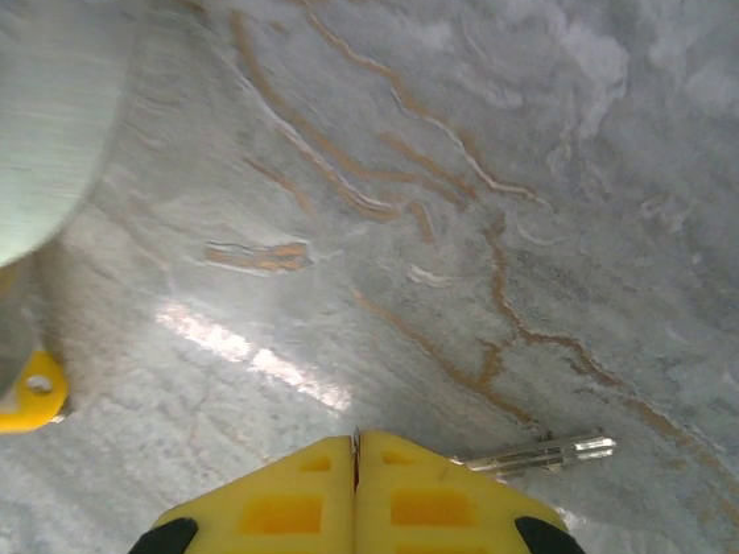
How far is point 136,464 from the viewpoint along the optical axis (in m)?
0.126

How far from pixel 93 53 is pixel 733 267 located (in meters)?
0.114

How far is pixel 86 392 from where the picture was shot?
12.6 cm

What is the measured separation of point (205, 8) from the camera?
0.341 feet

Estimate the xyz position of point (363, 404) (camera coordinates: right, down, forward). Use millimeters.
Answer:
(-1, 27, 109)

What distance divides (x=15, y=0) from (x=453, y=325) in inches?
4.88

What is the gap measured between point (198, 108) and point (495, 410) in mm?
87

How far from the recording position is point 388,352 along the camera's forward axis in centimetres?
10.6

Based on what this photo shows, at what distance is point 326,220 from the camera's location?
0.343 feet

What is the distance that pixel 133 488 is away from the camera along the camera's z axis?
127 mm

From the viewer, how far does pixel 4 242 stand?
73 millimetres

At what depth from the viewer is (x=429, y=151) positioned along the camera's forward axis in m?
0.098

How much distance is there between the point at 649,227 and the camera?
0.091 meters

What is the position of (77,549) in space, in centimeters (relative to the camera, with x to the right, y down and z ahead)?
(-7.8, 7.3, 13.5)

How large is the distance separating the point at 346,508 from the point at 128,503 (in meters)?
0.089

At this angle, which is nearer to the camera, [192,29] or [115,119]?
[115,119]

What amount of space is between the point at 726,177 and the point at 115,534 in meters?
0.156

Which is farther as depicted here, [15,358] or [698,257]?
[15,358]

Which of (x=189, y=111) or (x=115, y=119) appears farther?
(x=189, y=111)

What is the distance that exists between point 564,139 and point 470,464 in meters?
0.065

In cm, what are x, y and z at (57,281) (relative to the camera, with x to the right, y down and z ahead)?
(-7.7, 0.1, 12.3)
